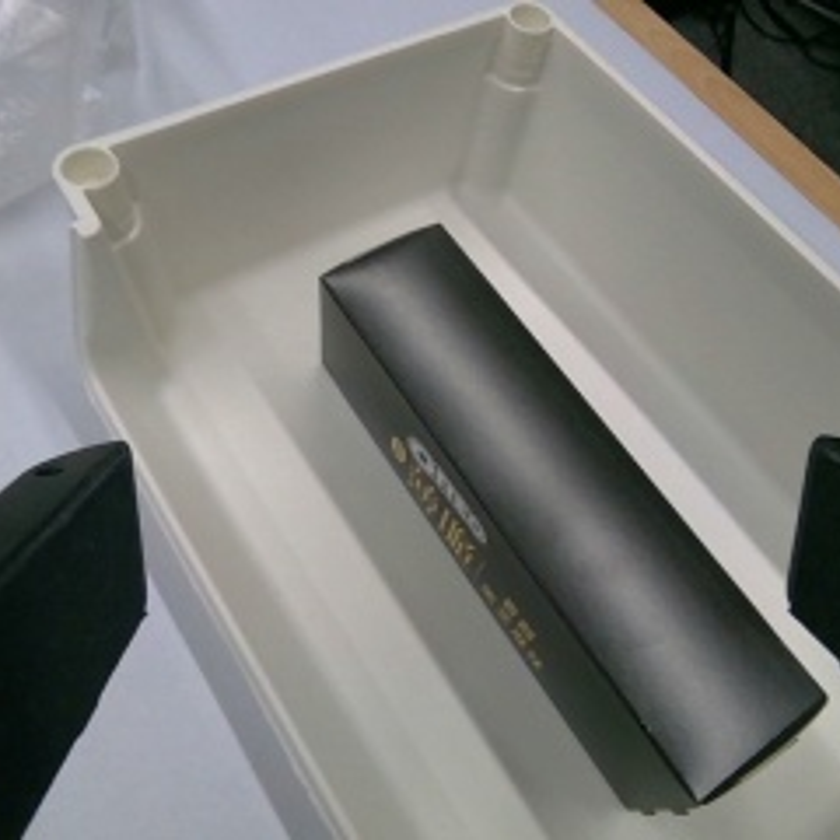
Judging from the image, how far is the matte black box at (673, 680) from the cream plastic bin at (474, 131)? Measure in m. Approximately 0.232 metres.
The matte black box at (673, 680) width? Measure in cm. About 6.3 centimetres.
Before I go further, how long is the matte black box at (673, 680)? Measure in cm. I make the matte black box at (673, 680) about 18.1 centimetres.
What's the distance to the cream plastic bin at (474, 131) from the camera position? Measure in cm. Roughly 32.3 centimetres.
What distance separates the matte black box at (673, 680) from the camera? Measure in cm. I'd say 19.5 centimetres.
